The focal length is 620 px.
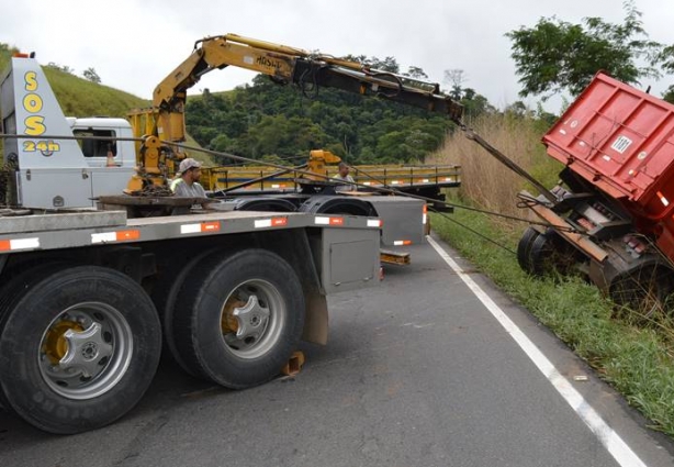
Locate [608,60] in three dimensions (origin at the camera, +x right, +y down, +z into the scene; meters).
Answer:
(7.12, -4.52, 16.17)

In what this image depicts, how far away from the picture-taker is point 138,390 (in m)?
4.23

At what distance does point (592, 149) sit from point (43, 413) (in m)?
7.37

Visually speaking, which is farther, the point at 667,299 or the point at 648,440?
the point at 667,299

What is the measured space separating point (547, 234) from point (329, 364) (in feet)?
15.9

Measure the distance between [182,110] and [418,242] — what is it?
17.5 ft

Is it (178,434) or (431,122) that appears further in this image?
(431,122)

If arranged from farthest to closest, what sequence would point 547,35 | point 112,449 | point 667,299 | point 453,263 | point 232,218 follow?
point 547,35 → point 453,263 → point 667,299 → point 232,218 → point 112,449

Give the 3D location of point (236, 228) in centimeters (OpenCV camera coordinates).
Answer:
(-77, -4, 472)

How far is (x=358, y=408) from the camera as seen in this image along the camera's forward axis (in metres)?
4.47

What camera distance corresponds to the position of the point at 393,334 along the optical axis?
6.50 meters

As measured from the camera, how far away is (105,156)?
11.8 meters

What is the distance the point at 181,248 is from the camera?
4.89 meters

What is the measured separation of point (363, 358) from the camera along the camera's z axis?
566 cm

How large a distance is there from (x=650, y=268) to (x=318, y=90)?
5.85m

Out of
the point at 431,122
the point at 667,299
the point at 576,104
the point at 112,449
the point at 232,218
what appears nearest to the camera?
the point at 112,449

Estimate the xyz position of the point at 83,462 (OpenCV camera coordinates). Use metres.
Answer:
(-1.49, 1.34, 3.63)

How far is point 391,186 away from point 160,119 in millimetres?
6066

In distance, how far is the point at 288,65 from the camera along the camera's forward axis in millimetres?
10398

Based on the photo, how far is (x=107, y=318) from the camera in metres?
4.12

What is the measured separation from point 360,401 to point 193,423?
1220 mm

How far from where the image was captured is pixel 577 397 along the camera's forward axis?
4652 mm

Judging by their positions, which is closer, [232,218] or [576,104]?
[232,218]
